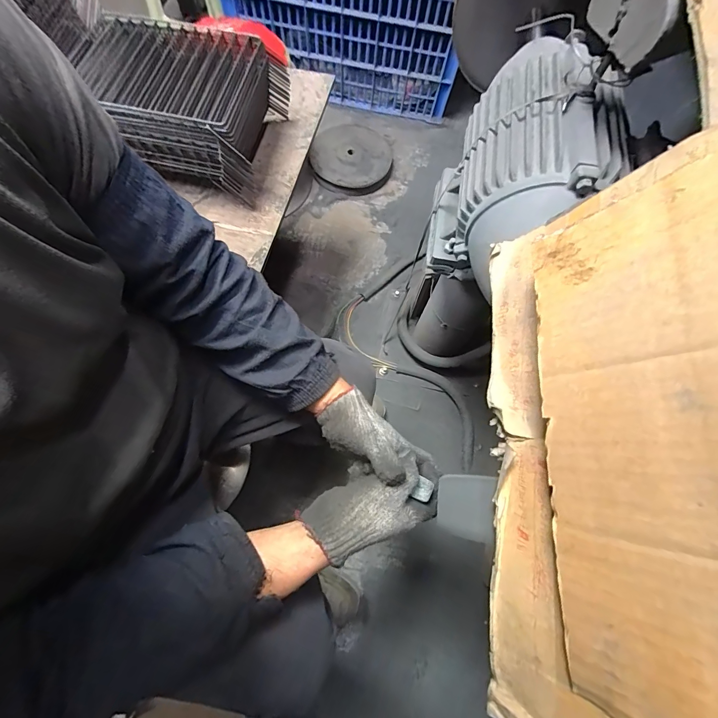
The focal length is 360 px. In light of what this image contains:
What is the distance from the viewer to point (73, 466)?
0.27 meters

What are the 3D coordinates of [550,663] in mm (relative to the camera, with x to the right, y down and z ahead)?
(115, 183, 215)

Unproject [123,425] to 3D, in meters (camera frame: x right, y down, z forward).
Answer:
(-0.211, 0.060, 0.321)

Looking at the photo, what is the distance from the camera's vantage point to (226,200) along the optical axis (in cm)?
59.4

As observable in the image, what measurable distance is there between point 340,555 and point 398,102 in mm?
1581

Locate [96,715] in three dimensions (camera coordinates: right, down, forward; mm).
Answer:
(-200, 272, 273)

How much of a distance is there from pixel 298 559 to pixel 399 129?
152.3cm

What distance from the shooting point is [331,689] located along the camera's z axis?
0.77 m

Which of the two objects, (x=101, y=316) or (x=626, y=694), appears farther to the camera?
(x=101, y=316)

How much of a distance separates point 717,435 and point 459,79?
1.52 meters

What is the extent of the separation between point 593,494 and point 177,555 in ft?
1.12

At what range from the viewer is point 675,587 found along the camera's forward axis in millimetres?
164

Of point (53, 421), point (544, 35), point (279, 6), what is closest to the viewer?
point (53, 421)

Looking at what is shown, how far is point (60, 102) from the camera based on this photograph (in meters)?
0.22

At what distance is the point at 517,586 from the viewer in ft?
0.81

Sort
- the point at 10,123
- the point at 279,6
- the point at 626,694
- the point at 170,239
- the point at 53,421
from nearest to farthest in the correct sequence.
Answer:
the point at 626,694 → the point at 10,123 → the point at 53,421 → the point at 170,239 → the point at 279,6

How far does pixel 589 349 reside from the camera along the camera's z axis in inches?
8.46

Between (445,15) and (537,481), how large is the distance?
145.0cm

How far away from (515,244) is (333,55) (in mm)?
1376

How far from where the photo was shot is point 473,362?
106.1 cm

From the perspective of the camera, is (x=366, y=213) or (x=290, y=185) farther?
(x=366, y=213)

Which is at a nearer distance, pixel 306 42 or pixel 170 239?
pixel 170 239

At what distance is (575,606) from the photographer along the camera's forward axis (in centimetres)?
20.1
